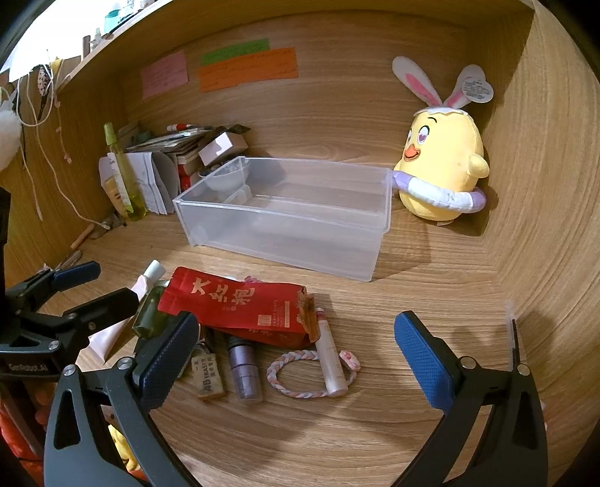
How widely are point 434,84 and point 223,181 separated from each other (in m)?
0.395

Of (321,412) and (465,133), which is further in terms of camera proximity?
(465,133)

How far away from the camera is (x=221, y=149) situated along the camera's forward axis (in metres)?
0.385

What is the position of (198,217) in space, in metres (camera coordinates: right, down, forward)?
(-0.123, -0.039, 0.274)

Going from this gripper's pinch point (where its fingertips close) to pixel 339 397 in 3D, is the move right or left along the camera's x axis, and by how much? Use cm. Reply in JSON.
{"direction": "right", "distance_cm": 3.4}

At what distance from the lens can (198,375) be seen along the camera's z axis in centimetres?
16.0

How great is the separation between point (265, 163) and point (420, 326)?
34.8cm

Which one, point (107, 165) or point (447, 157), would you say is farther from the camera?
point (107, 165)

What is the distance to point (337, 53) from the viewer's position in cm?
29.0

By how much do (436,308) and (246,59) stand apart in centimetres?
50.1

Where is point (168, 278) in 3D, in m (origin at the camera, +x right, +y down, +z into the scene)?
(-0.167, 0.039, 0.271)

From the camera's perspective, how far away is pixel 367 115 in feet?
1.162

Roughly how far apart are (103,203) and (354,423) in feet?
2.121

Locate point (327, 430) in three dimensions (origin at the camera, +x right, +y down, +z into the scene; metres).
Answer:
(0.024, 0.135, 0.131)

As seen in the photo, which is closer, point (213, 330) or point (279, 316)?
point (279, 316)

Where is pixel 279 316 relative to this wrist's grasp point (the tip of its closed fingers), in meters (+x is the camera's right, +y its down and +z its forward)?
(-0.014, 0.017, 0.050)

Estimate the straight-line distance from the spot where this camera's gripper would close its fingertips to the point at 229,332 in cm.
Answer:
7.5

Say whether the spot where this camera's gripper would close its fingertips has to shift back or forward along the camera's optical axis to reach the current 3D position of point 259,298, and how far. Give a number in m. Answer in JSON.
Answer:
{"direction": "forward", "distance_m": 0.065}

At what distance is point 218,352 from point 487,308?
28.8 centimetres

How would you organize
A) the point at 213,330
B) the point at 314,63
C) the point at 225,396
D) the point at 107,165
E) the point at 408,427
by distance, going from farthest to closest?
1. the point at 107,165
2. the point at 314,63
3. the point at 213,330
4. the point at 225,396
5. the point at 408,427

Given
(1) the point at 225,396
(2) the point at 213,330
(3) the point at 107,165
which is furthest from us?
(3) the point at 107,165

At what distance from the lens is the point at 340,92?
0.339 meters

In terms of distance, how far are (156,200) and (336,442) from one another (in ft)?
1.521

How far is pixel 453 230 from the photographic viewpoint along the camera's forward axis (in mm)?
300

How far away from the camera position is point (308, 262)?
259 mm

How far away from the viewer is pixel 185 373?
0.171 m

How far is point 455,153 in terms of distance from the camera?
0.223 m
